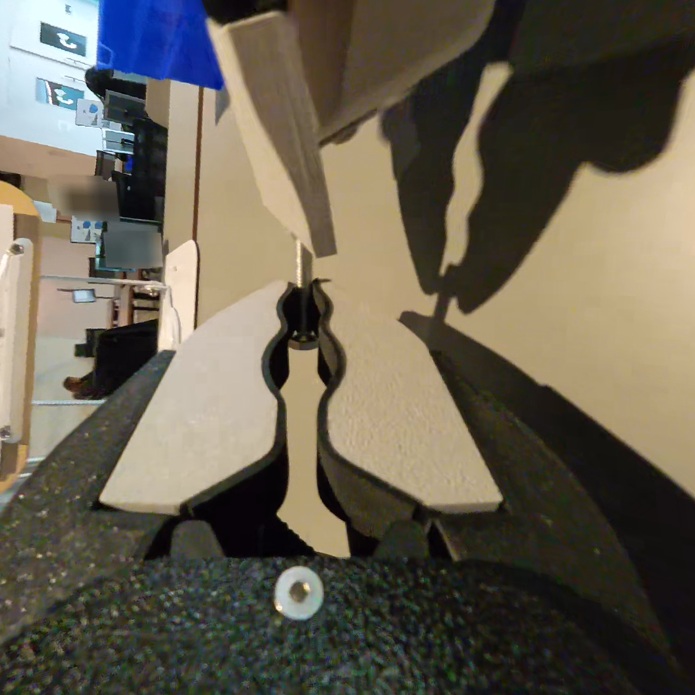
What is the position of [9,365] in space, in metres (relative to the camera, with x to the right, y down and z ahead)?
(-0.349, 0.017, 0.379)

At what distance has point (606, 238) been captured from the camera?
10.6cm

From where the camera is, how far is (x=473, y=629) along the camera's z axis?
5.2cm

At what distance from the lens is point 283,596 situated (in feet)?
0.17

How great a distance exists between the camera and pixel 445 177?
14.5 centimetres

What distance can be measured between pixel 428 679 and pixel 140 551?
0.04 meters

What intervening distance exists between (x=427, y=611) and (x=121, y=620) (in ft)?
0.12

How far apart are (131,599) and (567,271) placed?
11.8cm

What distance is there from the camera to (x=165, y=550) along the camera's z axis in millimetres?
60

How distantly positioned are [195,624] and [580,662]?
0.04 metres

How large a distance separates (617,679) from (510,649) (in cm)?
1.1

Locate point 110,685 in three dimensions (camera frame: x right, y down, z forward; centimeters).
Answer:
(-2.5, 3.5, 4.3)

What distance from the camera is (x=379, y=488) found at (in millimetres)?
69

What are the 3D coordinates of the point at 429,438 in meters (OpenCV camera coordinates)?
(0.014, 0.016, 0.079)

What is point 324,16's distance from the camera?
0.250 feet

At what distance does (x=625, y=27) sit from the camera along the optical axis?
0.10m

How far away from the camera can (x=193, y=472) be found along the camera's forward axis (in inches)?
2.66
